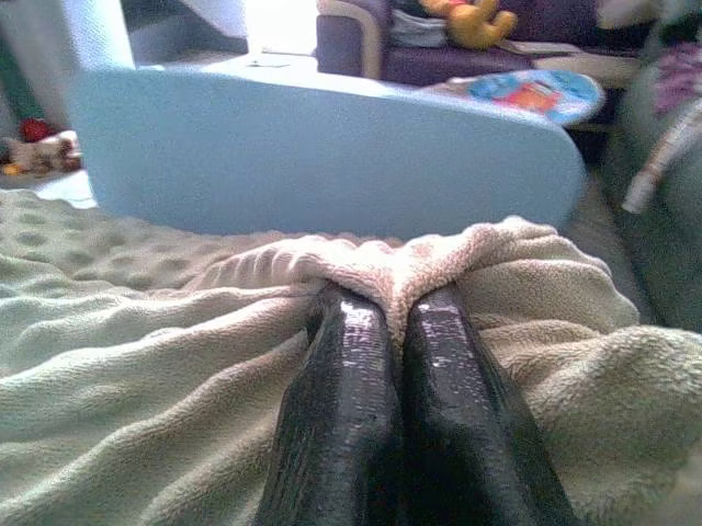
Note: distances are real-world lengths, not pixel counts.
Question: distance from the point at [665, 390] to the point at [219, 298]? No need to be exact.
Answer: Roughly 10 cm in a straight line.

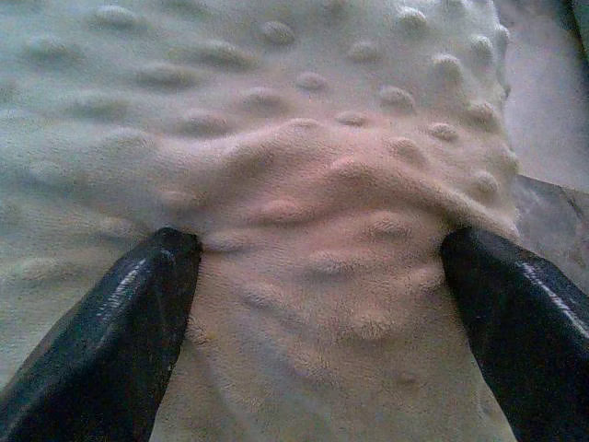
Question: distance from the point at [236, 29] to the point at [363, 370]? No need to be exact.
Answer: Roughly 10 cm in a straight line.

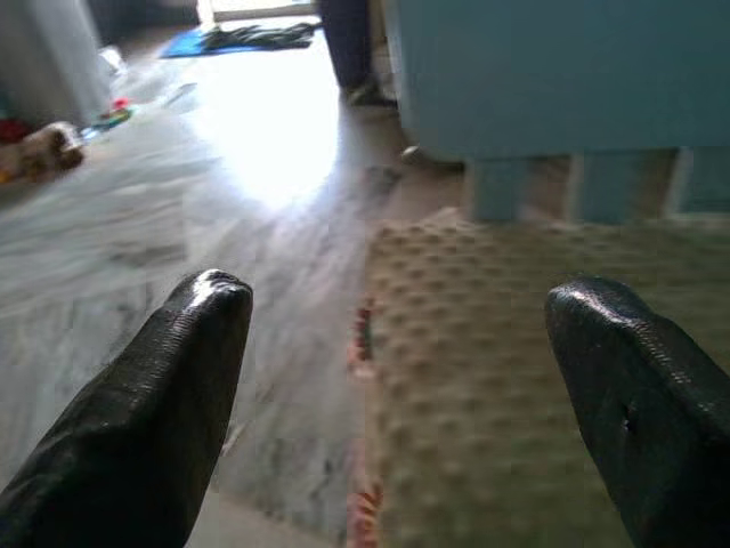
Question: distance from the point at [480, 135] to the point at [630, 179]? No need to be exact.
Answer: Roughly 13 cm in a straight line.

